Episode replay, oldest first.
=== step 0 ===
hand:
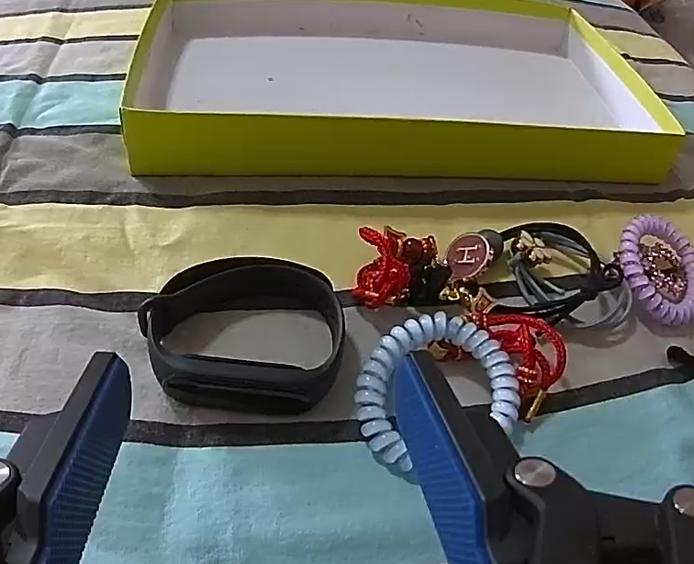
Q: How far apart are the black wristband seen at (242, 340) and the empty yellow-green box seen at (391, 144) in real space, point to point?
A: ~10.5 cm
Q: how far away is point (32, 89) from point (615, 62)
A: ~34.8 cm
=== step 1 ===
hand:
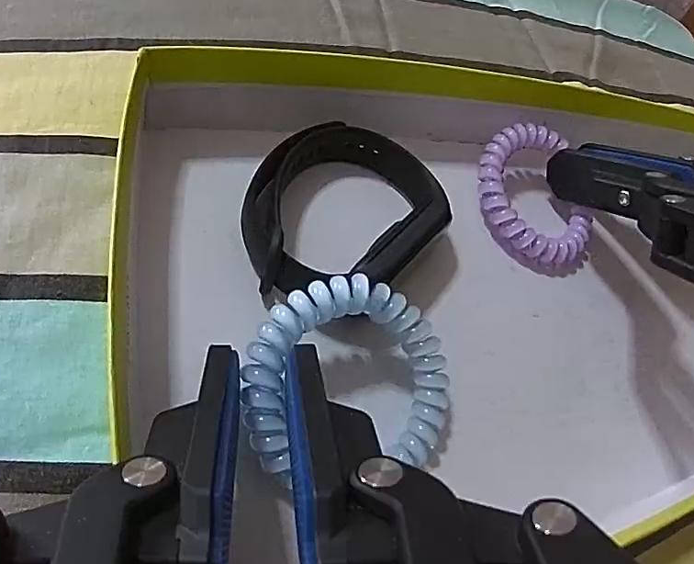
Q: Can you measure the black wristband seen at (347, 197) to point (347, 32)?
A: ~9.3 cm
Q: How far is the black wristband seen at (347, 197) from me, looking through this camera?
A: ~17.9 cm
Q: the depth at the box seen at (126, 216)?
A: ~12.7 cm
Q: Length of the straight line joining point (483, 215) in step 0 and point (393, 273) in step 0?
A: ~7.0 cm
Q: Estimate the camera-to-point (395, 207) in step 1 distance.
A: ~18.3 cm
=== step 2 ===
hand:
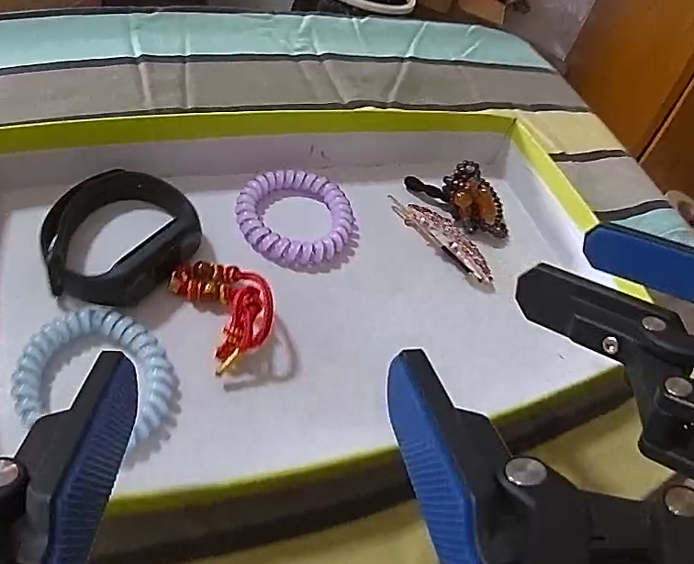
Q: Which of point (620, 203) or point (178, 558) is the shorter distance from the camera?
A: Point (178, 558)
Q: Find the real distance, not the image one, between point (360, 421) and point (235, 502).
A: ~5.4 cm
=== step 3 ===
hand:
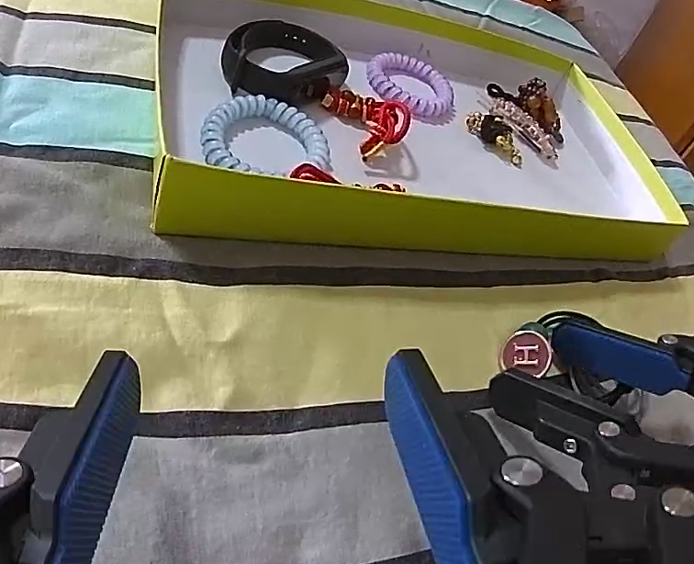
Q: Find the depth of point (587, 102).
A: ~34.8 cm
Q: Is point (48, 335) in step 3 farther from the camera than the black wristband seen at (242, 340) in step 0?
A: Nope
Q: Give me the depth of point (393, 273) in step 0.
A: ~19.7 cm
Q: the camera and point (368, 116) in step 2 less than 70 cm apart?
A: Yep
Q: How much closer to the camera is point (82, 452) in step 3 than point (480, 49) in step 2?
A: 33.3 cm
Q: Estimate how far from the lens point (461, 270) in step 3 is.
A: ~23.4 cm
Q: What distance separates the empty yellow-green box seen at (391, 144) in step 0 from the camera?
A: ~23.3 cm
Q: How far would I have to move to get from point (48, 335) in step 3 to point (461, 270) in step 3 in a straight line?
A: ~16.0 cm
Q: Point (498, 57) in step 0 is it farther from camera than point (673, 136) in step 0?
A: Yep
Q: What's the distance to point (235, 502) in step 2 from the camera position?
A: ~16.8 cm
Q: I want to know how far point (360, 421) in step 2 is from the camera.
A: ~19.8 cm
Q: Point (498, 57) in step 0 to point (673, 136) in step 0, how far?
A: ~13.7 cm
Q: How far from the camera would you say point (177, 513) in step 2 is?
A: ~16.0 cm
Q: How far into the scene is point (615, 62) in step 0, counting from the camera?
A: ~30.6 cm
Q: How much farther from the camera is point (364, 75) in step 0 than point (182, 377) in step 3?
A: 14.2 cm
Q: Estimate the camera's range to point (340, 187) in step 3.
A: ~18.3 cm
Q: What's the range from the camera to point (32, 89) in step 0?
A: ~26.1 cm
